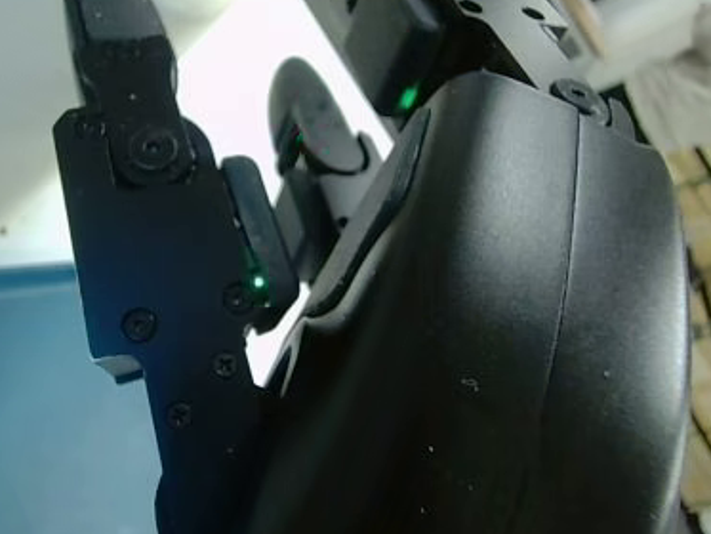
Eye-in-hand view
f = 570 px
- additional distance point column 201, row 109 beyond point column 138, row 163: 11.8 inches.
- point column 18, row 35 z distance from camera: 5.4 inches.
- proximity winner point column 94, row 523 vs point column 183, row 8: Point column 183, row 8.
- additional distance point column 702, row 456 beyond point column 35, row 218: 118.2 inches.
